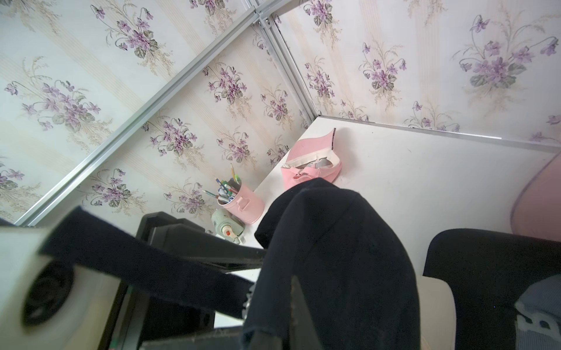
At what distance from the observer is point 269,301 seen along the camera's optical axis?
73mm

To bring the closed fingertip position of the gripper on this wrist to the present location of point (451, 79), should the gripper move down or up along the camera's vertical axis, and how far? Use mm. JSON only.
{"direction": "up", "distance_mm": 235}

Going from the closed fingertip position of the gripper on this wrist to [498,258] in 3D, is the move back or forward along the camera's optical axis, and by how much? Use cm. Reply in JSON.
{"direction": "forward", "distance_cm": 15.2}

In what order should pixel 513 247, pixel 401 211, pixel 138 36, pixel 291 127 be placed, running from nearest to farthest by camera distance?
pixel 513 247 → pixel 401 211 → pixel 138 36 → pixel 291 127

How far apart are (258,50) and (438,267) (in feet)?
2.336

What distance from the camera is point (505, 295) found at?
24.7 cm

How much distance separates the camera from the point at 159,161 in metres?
0.602

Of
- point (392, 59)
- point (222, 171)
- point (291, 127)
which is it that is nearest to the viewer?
point (392, 59)

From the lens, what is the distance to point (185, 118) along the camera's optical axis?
1.993ft

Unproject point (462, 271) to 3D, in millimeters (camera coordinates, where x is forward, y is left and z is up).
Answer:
(275, -253, -129)

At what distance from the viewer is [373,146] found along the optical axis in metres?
0.551

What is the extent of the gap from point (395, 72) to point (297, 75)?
1.152 ft

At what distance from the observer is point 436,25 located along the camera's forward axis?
36.7 cm

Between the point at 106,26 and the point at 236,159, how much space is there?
458 millimetres

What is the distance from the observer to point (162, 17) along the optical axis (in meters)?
0.510

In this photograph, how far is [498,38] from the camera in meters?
0.325

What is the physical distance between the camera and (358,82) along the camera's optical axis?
1.895 ft

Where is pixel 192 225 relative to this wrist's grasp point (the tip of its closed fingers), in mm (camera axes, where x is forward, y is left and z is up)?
(45, 64, 16)

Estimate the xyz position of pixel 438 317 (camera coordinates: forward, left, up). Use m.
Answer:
(0.250, -0.199, -0.171)

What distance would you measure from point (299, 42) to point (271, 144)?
342 mm

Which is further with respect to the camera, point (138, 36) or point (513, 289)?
point (138, 36)

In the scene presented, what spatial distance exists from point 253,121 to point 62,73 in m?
0.486

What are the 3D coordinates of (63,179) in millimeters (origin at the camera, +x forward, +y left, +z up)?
(479, 535, -14)

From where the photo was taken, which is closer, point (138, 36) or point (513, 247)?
point (513, 247)

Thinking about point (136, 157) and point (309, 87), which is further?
point (309, 87)

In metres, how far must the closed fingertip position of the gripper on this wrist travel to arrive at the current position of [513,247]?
0.311

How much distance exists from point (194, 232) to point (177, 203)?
61.9cm
